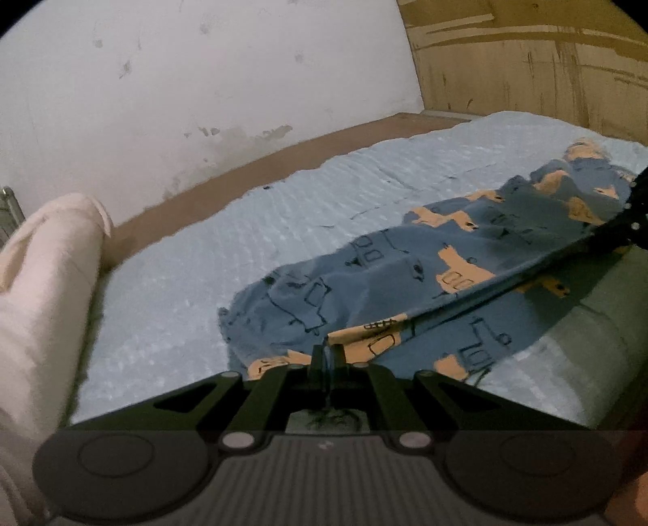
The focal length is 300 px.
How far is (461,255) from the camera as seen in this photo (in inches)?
9.74

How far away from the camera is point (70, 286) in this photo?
342mm

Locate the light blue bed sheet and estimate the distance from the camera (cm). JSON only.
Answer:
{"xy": [243, 227], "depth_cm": 48.4}

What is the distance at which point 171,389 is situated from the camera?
0.235 m

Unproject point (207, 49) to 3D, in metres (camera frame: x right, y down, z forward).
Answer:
(-0.531, -1.023, 0.958)

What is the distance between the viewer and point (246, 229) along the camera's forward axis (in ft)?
1.550

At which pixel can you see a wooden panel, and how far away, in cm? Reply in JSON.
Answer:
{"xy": [527, 69], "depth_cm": 67.1}

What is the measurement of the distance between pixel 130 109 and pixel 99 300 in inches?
42.06

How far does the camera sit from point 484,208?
28.8cm

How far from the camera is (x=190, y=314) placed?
32.5cm

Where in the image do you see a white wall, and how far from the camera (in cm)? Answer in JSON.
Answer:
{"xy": [203, 81], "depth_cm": 103.6}

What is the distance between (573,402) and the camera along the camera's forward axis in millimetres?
122

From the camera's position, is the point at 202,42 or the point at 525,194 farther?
the point at 202,42

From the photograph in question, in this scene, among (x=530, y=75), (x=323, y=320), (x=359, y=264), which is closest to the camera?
(x=323, y=320)

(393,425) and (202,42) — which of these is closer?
(393,425)

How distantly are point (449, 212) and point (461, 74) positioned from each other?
1.172m

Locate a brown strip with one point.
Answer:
(284,158)

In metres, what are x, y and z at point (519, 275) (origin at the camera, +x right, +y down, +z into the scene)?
(0.148, -0.004, 0.199)

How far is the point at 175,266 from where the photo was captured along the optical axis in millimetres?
449

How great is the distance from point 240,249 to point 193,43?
1.213 m

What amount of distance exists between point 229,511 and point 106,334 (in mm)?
444
